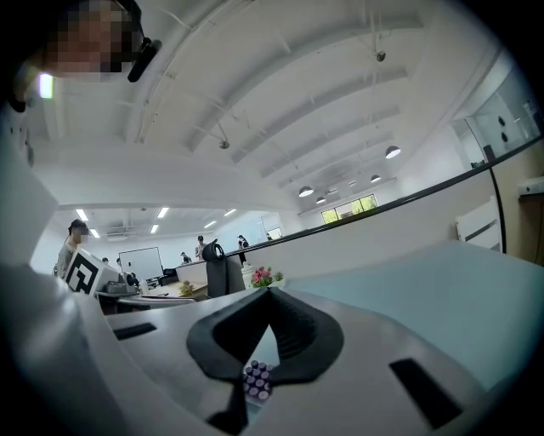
Measured from the camera, the closer of pixel (351,137) and pixel (299,109) is pixel (299,109).
The actual distance between pixel (249,145) and pixel (163,256) is close to 5.6 metres.
Between pixel (294,134) and pixel (163,256), the one closer to the camera is pixel (294,134).
The distance between the lens and pixel (234,161) is 3.5 metres.
The depth of pixel (249,145) is 3.2 metres.
From the viewpoint of this photo, pixel (279,145) is 3.4 metres away.
